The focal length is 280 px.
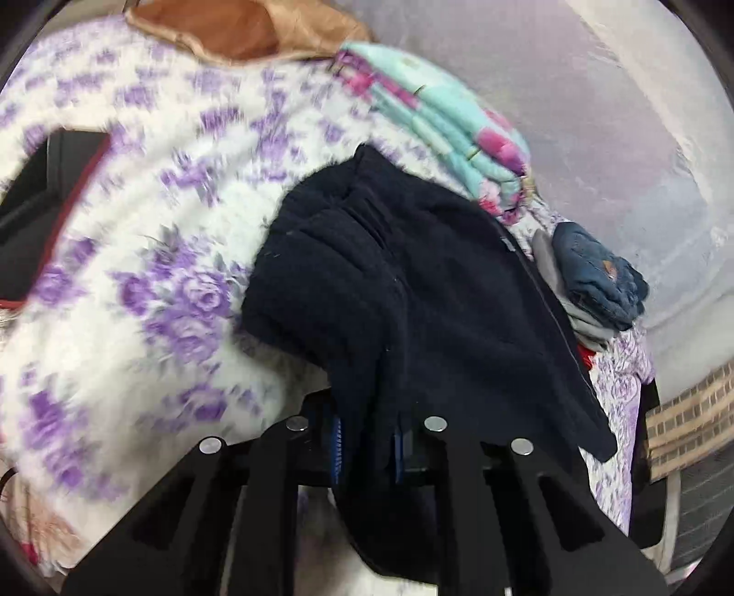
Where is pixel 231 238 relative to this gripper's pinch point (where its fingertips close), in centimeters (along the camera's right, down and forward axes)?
(-7.5, -7.0, 1.5)

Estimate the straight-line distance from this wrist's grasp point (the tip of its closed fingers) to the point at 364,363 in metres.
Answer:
0.03

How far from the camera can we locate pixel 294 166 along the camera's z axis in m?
0.21

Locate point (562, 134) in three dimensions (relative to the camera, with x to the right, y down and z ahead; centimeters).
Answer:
(55.8, -47.1, 54.7)

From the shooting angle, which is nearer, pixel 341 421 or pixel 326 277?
pixel 341 421

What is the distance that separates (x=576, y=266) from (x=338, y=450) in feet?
1.50

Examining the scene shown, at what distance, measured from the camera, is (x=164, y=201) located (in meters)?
0.12

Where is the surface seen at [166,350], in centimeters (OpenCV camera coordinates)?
(-8.5, 2.2, 9.8)

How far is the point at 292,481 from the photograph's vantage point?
0.06 m

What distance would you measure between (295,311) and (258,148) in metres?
0.16

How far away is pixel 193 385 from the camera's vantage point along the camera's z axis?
100mm

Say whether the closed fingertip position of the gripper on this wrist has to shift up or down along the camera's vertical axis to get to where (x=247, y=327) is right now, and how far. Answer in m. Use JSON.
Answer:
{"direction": "up", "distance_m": 0.023}

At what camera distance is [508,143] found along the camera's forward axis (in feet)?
1.23

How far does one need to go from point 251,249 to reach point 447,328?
134mm

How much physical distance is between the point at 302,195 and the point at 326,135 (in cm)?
12.5

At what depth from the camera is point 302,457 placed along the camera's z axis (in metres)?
0.07

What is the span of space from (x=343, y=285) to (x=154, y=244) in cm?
9.9

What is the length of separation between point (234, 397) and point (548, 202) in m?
0.92

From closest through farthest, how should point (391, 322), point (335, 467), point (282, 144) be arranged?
point (335, 467)
point (391, 322)
point (282, 144)

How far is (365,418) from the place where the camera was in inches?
3.89

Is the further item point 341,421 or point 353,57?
point 353,57

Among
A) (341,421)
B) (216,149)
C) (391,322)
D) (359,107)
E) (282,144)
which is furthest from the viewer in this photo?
(359,107)

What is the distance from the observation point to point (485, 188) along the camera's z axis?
0.40 metres

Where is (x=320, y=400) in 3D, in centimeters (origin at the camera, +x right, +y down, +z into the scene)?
(-1.6, 3.5, 9.6)

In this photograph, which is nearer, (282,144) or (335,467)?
(335,467)

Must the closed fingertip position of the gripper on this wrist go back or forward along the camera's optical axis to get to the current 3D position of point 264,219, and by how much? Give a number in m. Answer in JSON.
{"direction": "forward", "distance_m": 0.036}

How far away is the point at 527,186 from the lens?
0.38m
